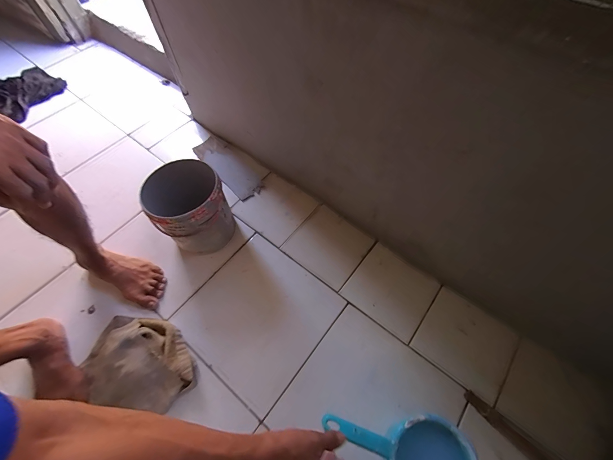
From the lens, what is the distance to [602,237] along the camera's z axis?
1.469 ft

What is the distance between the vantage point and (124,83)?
4.442ft

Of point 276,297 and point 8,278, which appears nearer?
point 276,297

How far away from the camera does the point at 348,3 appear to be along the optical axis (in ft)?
1.333

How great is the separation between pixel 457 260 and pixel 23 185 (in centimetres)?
77.7

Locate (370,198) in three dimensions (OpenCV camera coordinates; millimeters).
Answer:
(166, -81, 716)

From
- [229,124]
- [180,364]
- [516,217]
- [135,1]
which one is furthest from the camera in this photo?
[135,1]

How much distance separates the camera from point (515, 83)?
1.126 ft

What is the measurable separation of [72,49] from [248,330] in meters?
1.609

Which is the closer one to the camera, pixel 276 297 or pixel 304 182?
pixel 276 297

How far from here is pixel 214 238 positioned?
2.422 feet

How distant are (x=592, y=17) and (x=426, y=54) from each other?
0.548ft

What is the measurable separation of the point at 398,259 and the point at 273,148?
0.491m

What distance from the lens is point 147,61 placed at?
3.849 feet

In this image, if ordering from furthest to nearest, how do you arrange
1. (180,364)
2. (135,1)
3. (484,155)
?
(135,1) → (180,364) → (484,155)

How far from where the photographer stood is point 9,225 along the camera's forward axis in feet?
3.050

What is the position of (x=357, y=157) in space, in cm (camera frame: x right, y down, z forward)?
(12.0, -16.9, 64.2)

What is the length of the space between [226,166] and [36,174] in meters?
0.604

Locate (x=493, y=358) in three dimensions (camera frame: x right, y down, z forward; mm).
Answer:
(425, 293, 628)

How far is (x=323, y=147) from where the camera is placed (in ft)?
2.290

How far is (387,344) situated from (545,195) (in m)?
0.432

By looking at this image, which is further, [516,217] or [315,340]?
[315,340]

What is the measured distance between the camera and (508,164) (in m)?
0.437
